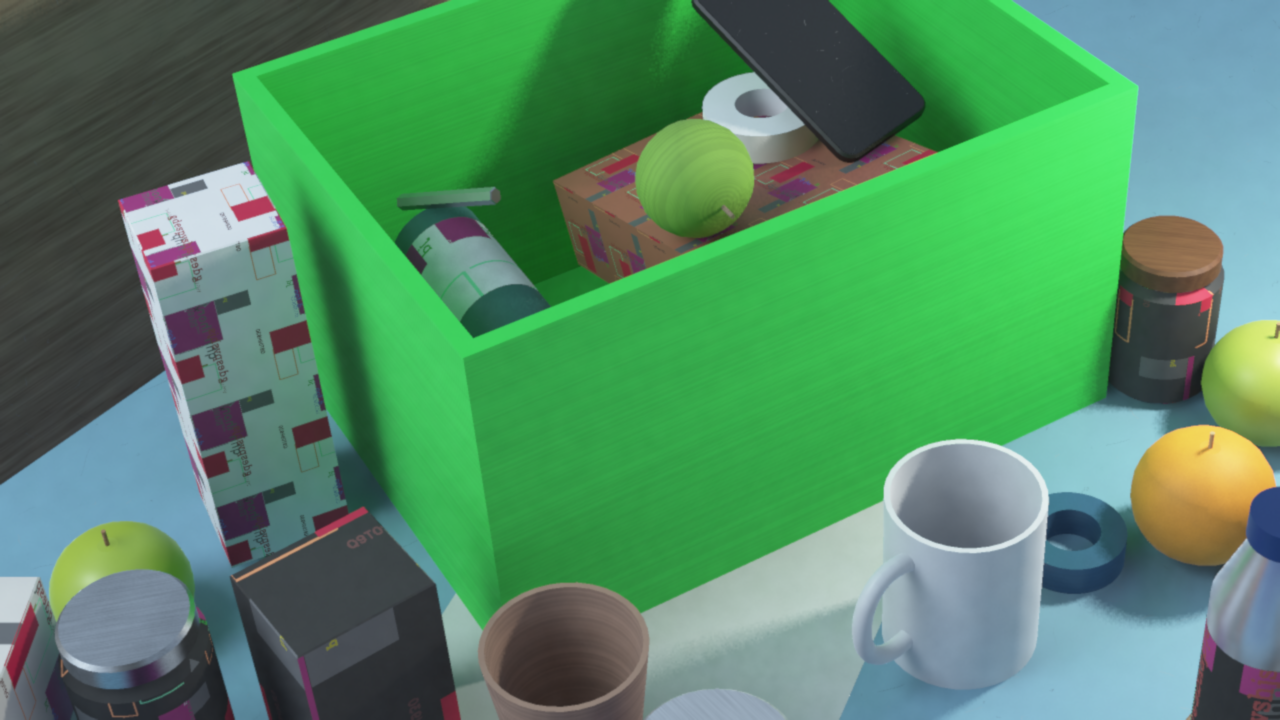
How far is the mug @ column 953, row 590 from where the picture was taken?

104.1 centimeters

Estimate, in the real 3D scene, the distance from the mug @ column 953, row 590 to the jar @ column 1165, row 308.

25.3 centimeters

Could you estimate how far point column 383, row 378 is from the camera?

112.9 centimeters

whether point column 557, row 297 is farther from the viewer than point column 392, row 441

Yes

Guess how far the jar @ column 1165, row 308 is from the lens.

119.1 centimeters

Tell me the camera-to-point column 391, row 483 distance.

120.6 centimeters

